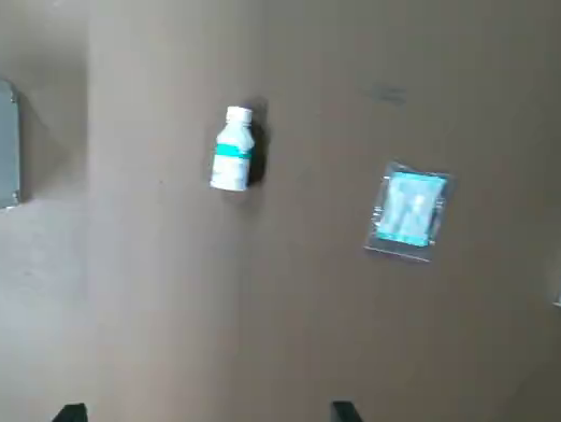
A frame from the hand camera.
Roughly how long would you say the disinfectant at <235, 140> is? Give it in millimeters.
99 millimeters
